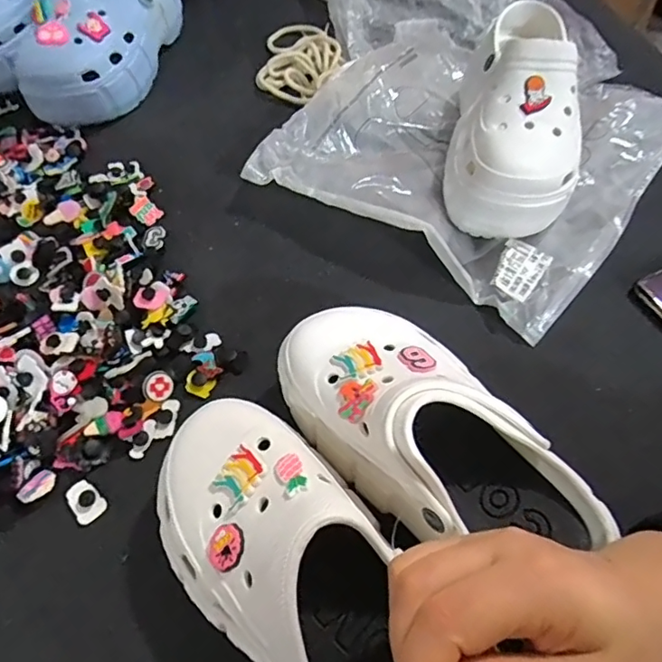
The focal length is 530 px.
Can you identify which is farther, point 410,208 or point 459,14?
point 459,14

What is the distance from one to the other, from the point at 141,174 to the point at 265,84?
181 millimetres

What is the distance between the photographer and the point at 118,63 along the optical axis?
0.582m

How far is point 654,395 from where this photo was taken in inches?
15.63

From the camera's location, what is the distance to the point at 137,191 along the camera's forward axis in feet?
1.758

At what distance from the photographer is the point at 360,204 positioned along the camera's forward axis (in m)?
0.461

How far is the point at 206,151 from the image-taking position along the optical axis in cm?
56.5

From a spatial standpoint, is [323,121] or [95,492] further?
[323,121]

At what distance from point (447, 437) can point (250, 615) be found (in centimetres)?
14.6

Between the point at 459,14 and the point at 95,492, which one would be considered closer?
the point at 95,492

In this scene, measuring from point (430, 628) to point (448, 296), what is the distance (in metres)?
0.314

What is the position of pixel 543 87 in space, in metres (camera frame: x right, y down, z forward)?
(0.174, -0.199, 0.423)

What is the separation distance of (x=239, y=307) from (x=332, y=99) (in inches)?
9.67

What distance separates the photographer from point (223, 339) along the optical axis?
1.470ft

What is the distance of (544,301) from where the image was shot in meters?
0.426

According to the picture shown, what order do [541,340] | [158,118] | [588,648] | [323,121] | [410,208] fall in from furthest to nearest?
[158,118]
[323,121]
[410,208]
[541,340]
[588,648]

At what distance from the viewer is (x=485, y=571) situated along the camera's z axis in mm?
195

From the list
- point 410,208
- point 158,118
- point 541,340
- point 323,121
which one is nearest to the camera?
point 541,340

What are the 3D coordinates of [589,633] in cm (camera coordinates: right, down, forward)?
(9.2, 10.7, 18.7)

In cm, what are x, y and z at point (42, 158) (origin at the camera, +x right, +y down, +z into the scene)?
(-30.1, -18.1, 56.2)

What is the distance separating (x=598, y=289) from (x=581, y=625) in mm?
324

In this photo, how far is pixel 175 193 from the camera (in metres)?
0.536

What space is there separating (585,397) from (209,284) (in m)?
0.328
